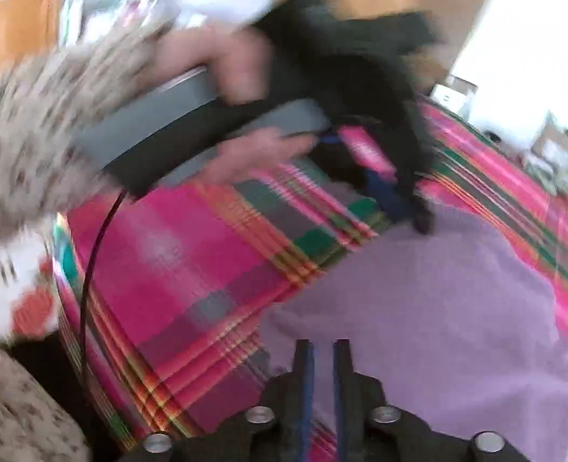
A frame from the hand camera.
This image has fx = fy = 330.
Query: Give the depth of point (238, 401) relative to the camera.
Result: 16.3 cm
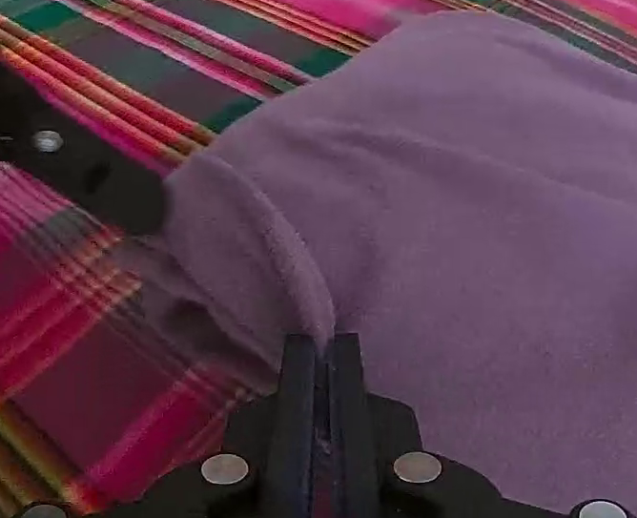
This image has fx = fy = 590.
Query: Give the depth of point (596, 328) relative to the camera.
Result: 16.2 cm
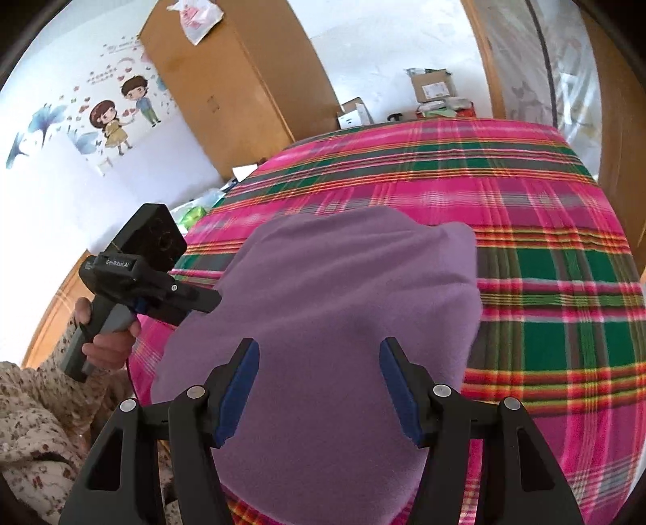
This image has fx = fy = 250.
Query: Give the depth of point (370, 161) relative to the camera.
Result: 39.3 cm
